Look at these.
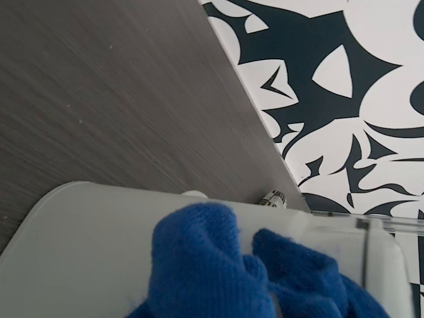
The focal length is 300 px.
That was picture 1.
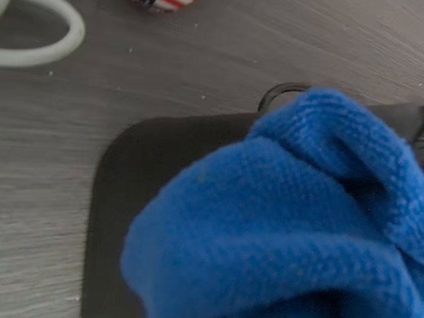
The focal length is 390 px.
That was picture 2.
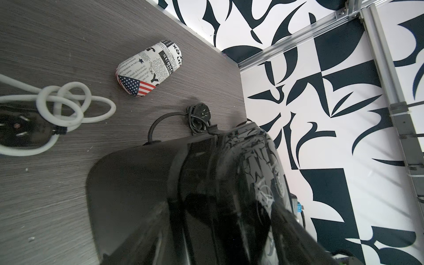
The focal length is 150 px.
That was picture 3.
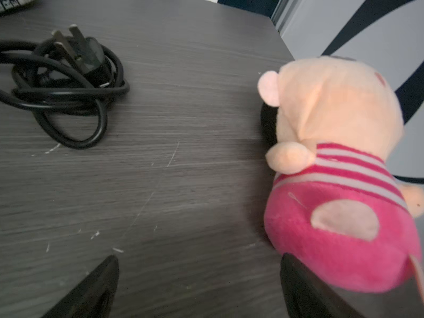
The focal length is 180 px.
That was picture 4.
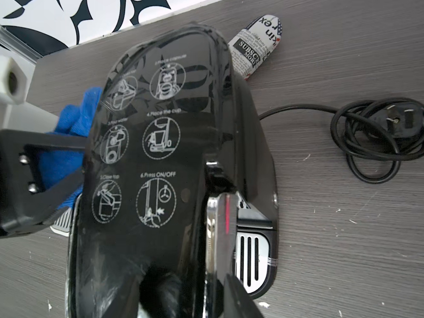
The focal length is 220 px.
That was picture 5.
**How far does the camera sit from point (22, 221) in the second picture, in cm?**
About 23.8 cm.

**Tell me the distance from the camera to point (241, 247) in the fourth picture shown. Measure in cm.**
About 13.8 cm.

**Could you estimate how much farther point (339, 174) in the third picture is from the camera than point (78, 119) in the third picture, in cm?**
About 32.6 cm.

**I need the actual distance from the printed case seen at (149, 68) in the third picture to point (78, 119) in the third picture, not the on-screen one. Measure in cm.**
About 14.0 cm.

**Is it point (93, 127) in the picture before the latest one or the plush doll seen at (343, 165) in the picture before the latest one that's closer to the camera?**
The plush doll seen at (343, 165) in the picture before the latest one.

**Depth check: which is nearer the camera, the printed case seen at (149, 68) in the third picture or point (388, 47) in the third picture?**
The printed case seen at (149, 68) in the third picture.

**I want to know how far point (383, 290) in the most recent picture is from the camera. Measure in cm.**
About 25.2 cm.

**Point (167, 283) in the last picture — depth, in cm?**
About 8.5 cm.

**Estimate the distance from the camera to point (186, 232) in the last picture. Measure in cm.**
About 9.0 cm.

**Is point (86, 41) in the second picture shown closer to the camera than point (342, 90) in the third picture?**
Yes.

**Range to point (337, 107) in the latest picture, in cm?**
About 31.5 cm.

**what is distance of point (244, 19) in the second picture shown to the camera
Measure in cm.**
About 31.6 cm.

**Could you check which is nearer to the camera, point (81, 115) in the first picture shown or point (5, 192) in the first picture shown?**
Point (5, 192) in the first picture shown.

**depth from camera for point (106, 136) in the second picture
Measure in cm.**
About 25.9 cm.

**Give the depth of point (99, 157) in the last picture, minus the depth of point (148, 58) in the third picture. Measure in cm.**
-15.6 cm.

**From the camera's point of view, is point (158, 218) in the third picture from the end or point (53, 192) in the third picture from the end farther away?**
Point (53, 192) in the third picture from the end.

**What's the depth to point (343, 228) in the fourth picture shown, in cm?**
About 10.1 cm.

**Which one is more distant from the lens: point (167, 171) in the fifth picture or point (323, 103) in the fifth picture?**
Point (323, 103) in the fifth picture.

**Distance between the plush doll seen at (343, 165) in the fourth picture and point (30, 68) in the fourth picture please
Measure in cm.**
About 23.8 cm.

